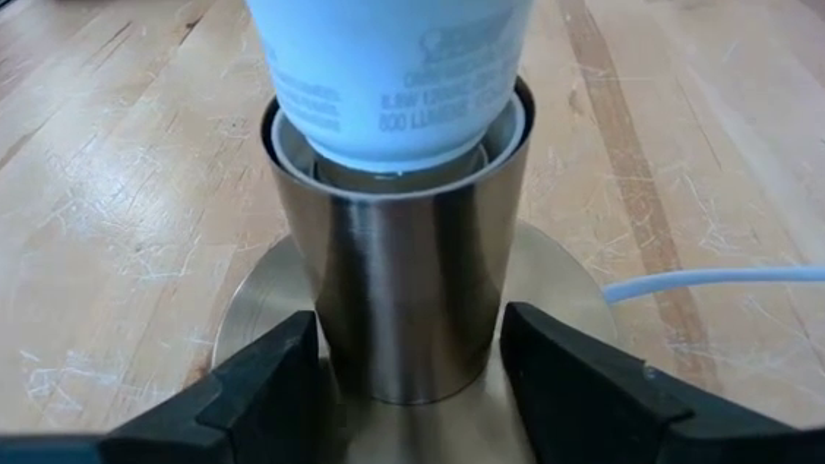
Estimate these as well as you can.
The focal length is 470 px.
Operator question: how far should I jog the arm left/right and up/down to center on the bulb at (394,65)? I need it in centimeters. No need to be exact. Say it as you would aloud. Left one centimetre; up six centimetres.
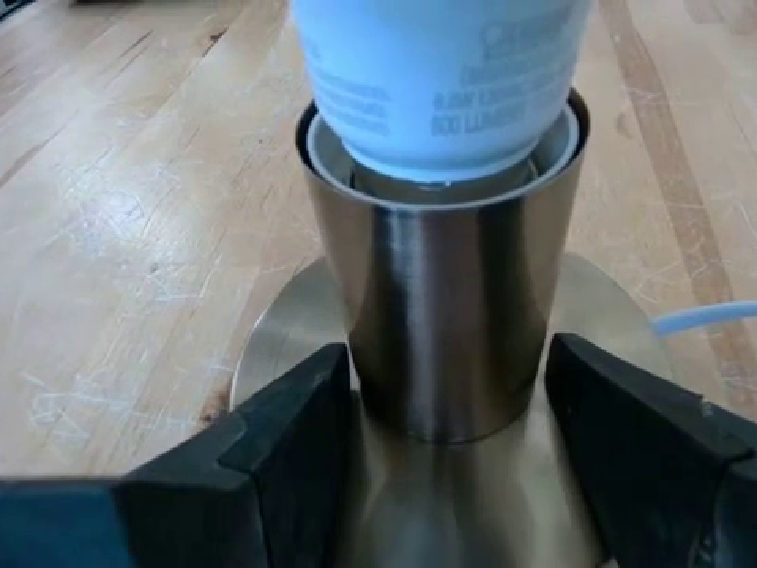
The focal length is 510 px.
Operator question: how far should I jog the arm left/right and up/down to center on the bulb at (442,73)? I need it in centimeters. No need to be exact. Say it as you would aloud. Left one centimetre; up six centimetres.
